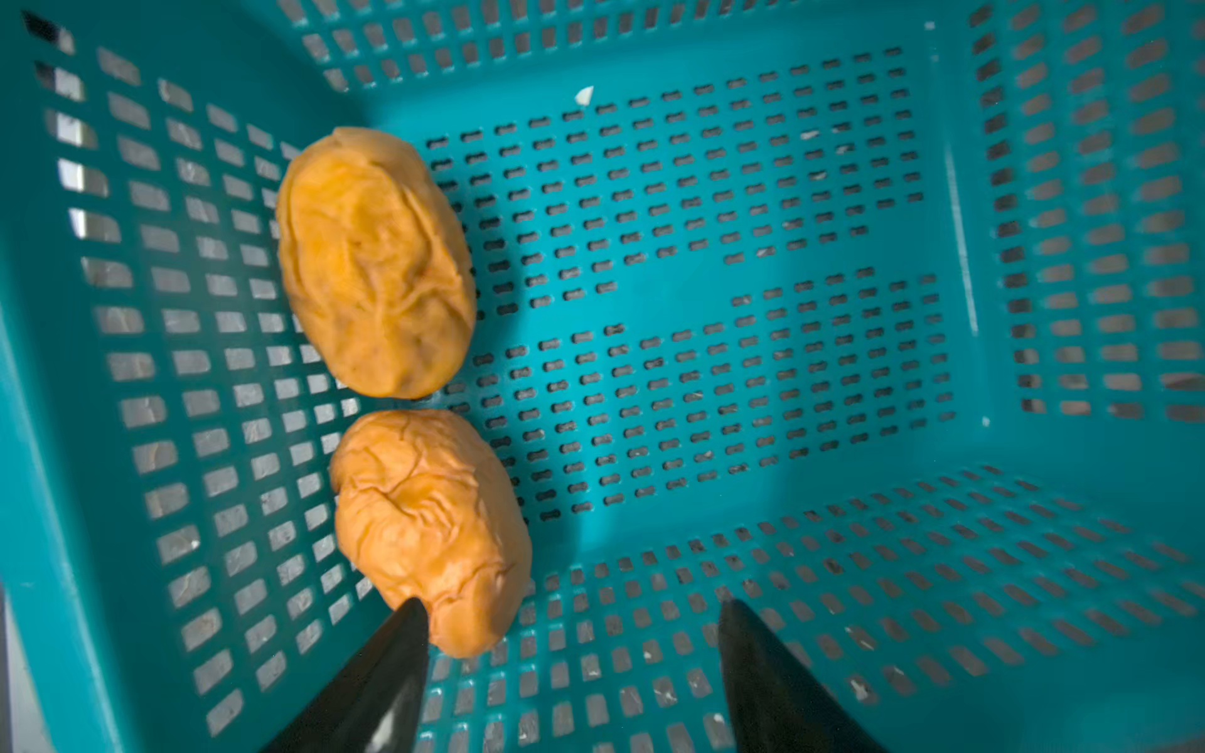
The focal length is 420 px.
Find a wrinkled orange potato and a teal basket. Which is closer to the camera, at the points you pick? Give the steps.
Wrinkled orange potato: at (374, 252), depth ~ 13.8 cm
Teal basket: at (830, 383), depth ~ 20.0 cm
Compare the depths: 13.8 < 20.0
Closer: wrinkled orange potato
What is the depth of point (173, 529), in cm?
11.6
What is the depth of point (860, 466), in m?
0.202
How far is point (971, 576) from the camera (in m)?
0.157
